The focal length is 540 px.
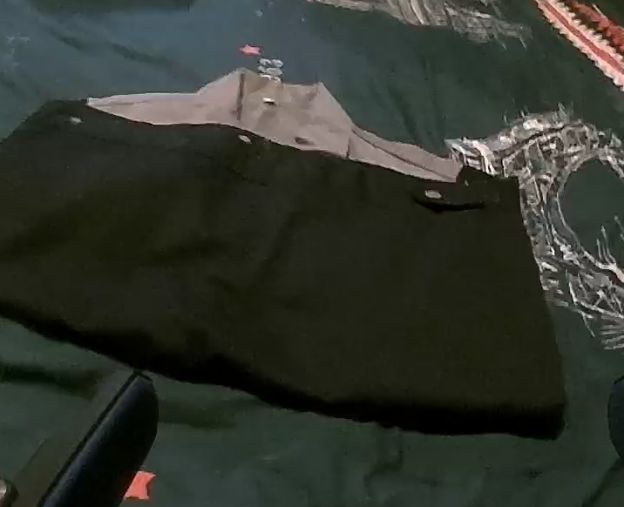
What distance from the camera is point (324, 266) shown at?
38.2cm

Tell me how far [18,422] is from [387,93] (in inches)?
20.46

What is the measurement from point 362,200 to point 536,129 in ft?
0.844

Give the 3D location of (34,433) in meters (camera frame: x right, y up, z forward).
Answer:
(-0.179, -0.114, 0.295)

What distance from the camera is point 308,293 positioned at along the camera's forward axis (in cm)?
36.4

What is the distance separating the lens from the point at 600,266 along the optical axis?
0.429 metres

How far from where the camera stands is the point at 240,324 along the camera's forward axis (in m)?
0.343

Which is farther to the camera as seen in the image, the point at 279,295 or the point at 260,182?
the point at 260,182

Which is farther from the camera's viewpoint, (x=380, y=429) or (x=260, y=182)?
(x=260, y=182)

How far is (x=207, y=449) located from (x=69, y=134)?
1.129 ft

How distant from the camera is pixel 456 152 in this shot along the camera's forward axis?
0.544 m

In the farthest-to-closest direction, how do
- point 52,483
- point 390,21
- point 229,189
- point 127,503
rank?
point 390,21 > point 229,189 > point 127,503 > point 52,483

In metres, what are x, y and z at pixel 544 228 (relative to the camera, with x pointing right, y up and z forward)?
(0.213, 0.022, 0.463)

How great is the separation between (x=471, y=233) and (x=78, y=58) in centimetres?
53.9

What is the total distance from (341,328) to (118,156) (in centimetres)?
26.6

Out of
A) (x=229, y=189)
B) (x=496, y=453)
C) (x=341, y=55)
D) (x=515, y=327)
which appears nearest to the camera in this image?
(x=496, y=453)

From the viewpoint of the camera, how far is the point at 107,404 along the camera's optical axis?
0.312 feet

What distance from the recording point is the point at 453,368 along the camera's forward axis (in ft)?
1.083

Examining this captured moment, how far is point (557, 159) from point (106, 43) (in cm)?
59.3

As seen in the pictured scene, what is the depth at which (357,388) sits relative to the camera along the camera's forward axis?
318 millimetres

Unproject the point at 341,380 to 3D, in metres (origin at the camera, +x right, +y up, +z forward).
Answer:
(0.017, -0.077, 0.320)

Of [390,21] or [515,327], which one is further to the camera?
[390,21]

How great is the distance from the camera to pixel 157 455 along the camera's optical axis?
30.0 centimetres
